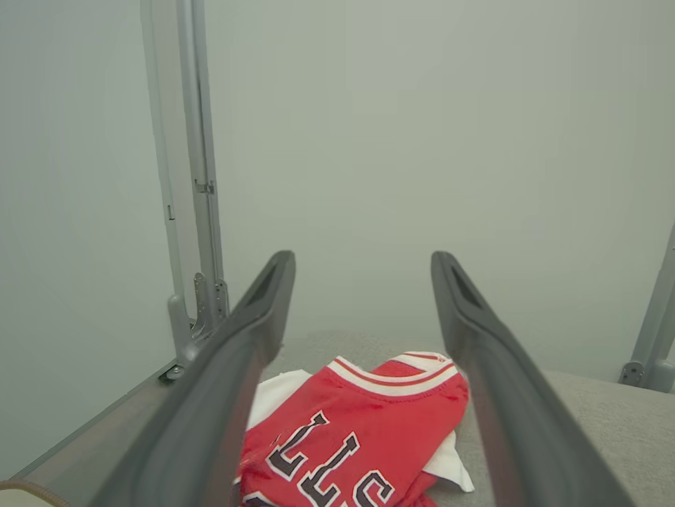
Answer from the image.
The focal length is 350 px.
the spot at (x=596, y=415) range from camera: 343 mm
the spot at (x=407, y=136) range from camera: 661 mm
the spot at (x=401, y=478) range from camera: 243 mm
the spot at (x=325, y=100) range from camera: 698 mm
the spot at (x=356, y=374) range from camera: 326 mm
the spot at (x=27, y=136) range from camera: 504 mm
